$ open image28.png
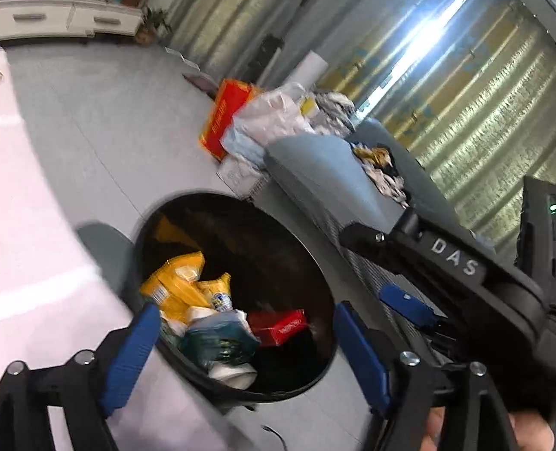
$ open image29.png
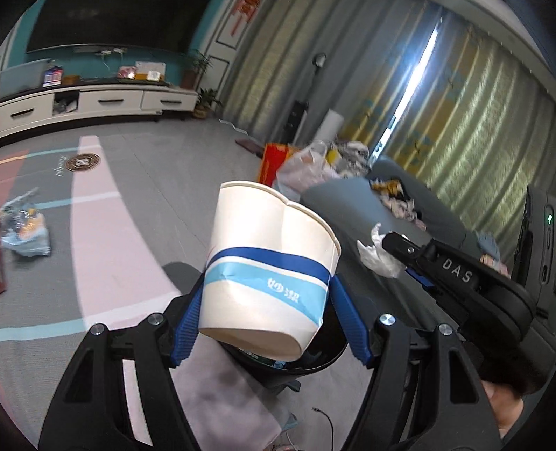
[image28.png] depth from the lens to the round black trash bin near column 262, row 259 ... 33 centimeters
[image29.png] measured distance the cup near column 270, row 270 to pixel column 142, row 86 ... 201 centimeters
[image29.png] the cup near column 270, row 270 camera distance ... 10 centimeters
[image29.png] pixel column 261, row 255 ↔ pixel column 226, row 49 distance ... 271 centimeters
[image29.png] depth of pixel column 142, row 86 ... 125 centimeters
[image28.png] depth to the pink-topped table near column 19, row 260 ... 11 centimeters
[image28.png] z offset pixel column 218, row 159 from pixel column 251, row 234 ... 82 centimeters
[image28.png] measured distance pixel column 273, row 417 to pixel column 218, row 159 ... 103 centimeters
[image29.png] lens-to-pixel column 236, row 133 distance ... 222 centimeters
